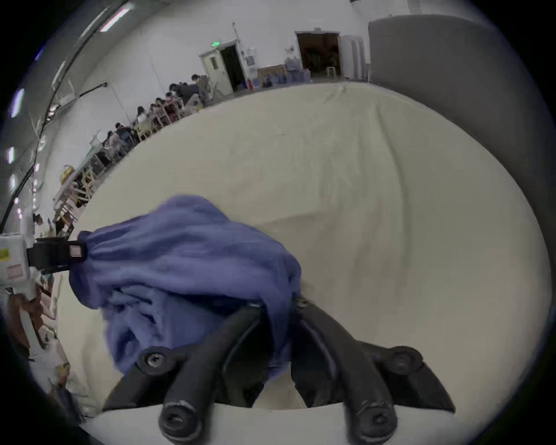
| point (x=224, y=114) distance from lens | 586mm |
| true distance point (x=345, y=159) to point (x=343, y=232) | 131mm |
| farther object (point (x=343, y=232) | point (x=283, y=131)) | point (x=283, y=131) |
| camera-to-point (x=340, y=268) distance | 138mm |
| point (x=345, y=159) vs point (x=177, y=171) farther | point (x=177, y=171) |
